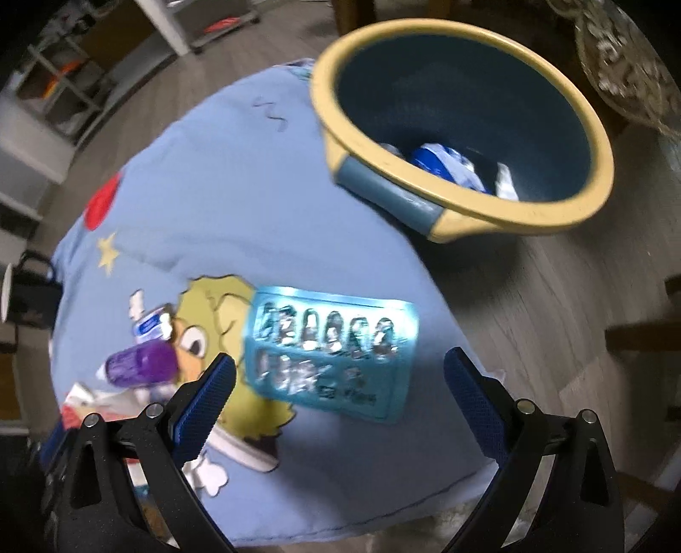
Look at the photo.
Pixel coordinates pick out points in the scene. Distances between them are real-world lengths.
need distance pixel column 364, row 411 to pixel column 175, row 206
Answer:
I'd say 0.214 m.
Report the point-to-point distance between pixel column 375, row 242 and pixel column 395, row 363.
Answer:
roughly 0.068 m
Between pixel column 545, row 384 and pixel column 153, row 289, what's the distance?
Answer:
The distance is about 0.530 m.
Which of pixel column 364, row 411 and pixel column 175, row 206 is at the greater distance from the camera?
Answer:
Pixel column 175, row 206 is the farther one.
How far from the camera would you say pixel column 375, row 242 is?
Answer:
I'd say 0.148 m.
Do you think pixel column 434, row 455 or pixel column 153, row 289 is closer to the camera?
Answer:
Pixel column 434, row 455, by the look of it.
What's the z-distance of pixel column 395, row 363 from the camera?
Answer:
0.126 m.
How far from the camera would you say pixel column 545, row 384 is?
Answer:
Pixel column 545, row 384 sits about 0.305 m away.
